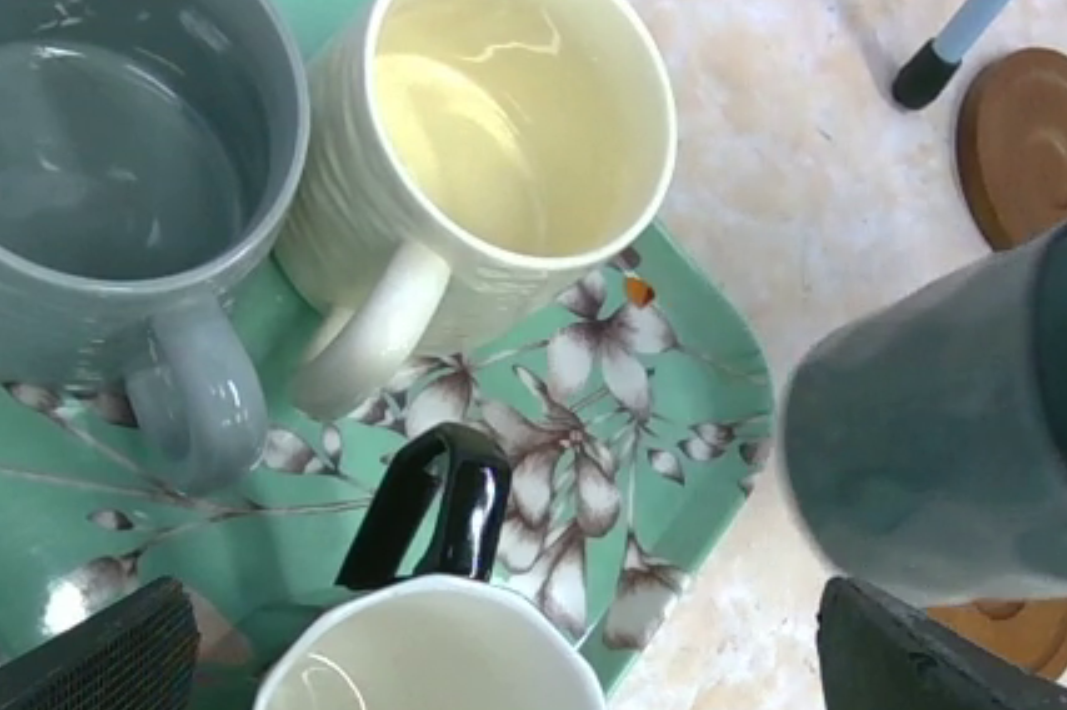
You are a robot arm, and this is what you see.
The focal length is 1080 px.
Question: Camera-to-grey mug near (86, 103) range (centimeters)?
Answer: 30.3 cm

Question: Estimate the true distance between the grey mug near (86, 103) and the cream-lined mug near (491, 91). I need it in centimeters.
Answer: 12.4 cm

Question: need width of the cream-lined mug near (491, 91)
I need it in centimeters.
Answer: 8.2 cm

Question: How much length does the cream-lined mug near (491, 91) have (centimeters)?
Answer: 12.1 cm

